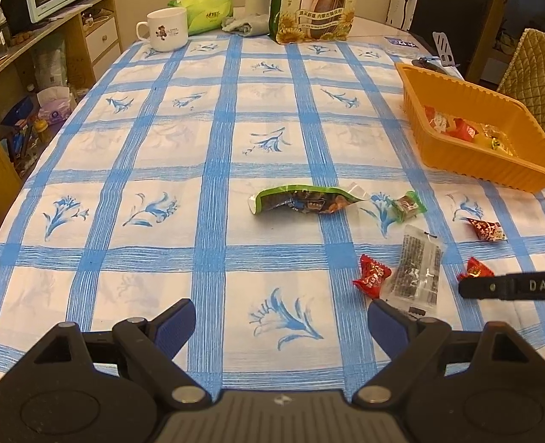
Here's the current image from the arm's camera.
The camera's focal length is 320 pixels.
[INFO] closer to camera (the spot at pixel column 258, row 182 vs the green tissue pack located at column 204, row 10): the spot at pixel column 258, row 182
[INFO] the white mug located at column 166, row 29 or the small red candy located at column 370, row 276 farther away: the white mug
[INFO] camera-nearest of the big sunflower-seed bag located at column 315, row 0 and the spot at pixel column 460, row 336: the spot at pixel column 460, row 336
